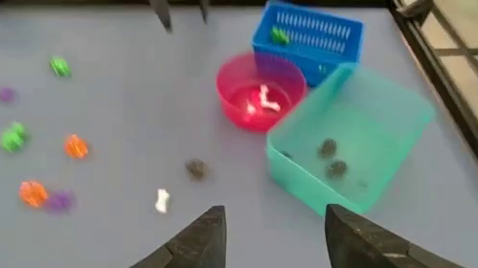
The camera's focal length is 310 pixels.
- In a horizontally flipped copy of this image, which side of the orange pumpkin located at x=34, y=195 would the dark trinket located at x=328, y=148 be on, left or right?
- left
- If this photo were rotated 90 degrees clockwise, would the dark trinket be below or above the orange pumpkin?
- below
